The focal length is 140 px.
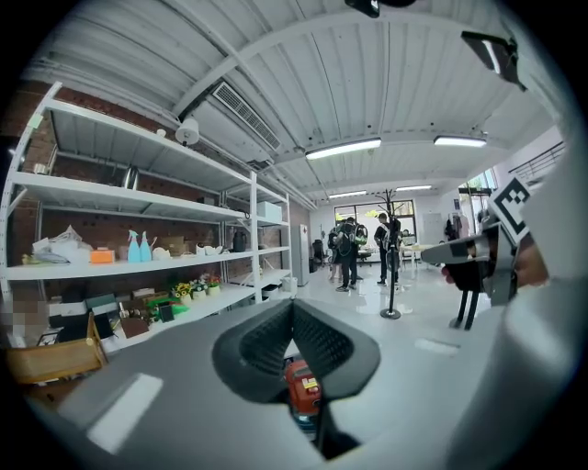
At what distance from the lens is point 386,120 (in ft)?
5.027

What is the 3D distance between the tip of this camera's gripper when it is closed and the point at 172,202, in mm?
1025

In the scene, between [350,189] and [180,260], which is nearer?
[180,260]

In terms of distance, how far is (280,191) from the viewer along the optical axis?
369.0 cm

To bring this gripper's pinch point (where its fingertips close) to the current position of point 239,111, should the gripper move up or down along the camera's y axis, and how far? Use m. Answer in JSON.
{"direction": "up", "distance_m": 1.450}

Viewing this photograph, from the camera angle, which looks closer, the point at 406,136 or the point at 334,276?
the point at 406,136

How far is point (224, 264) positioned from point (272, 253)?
4.720ft

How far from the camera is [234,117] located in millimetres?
1300

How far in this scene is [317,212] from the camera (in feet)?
19.229

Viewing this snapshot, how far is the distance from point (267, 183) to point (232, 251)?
2243 mm

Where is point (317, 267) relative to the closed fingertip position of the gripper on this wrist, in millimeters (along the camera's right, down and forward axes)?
(1003, 1179, 5084)

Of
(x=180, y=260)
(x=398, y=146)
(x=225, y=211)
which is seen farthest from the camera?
(x=398, y=146)

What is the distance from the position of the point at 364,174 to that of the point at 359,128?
6.410ft

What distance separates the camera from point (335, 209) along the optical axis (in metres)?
5.611

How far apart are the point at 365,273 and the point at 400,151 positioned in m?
3.361

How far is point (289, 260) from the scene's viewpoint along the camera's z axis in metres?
2.414

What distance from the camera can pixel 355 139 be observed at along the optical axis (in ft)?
6.461

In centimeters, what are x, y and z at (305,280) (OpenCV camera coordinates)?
(35.6, 111.0, 331.9)

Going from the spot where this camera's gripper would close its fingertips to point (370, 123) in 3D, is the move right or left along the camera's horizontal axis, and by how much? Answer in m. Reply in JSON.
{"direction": "right", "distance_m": 1.232}

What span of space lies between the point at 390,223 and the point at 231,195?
7.400 ft

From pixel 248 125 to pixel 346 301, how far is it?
2.974 m

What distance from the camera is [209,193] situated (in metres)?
1.644

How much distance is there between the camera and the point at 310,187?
13.989ft

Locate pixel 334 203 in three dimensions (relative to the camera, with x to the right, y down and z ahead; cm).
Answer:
(179.4, -132.0, 546.8)

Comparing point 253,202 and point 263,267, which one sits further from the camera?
point 263,267

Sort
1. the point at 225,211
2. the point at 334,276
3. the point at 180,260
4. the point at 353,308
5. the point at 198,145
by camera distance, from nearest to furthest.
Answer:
the point at 180,260 < the point at 225,211 < the point at 198,145 < the point at 353,308 < the point at 334,276

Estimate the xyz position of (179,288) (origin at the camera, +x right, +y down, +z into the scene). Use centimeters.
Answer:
(-93.9, 45.0, 94.8)
